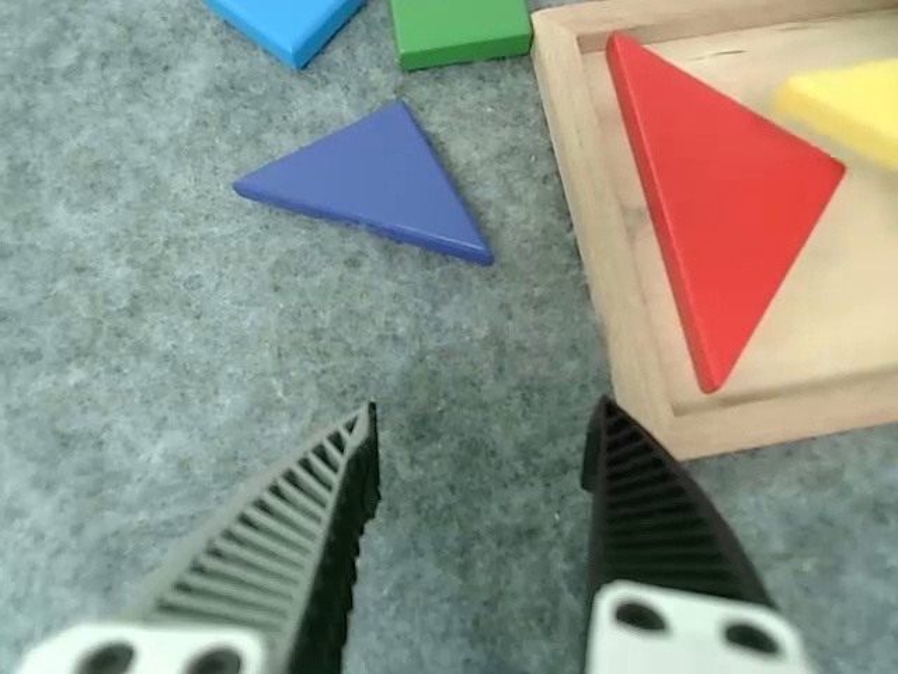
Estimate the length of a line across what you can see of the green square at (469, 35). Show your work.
Actual size ~ 3.0 cm
Edges: (394, 35), (532, 35)
Apparent size = 532 - 394 = 138 px
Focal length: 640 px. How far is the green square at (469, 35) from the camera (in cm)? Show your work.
Distance from the camera = focal length * actual size / apparent size = 640 * 3.0 / 138 = 13.9 cm
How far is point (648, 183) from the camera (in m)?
0.13
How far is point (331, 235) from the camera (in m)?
0.13
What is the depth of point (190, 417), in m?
0.12
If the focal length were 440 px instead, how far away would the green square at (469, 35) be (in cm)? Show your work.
Distance from the camera = focal length * actual size / apparent size = 440 * 3.0 / 138 = 9.6 cm
